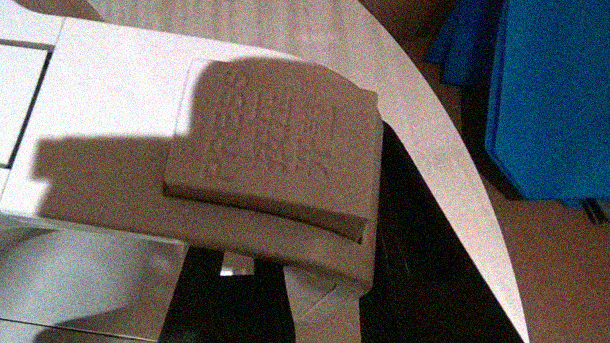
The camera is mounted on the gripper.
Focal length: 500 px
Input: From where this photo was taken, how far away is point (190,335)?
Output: About 7.4 cm
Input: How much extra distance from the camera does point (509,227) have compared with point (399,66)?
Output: About 30.0 cm
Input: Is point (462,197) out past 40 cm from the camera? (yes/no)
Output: No
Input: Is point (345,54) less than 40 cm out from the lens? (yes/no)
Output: Yes
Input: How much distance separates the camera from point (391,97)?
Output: About 26.7 cm
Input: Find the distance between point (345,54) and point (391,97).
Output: About 3.5 cm
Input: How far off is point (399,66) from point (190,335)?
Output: About 22.6 cm
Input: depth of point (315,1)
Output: About 28.4 cm
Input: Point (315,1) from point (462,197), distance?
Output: About 13.6 cm
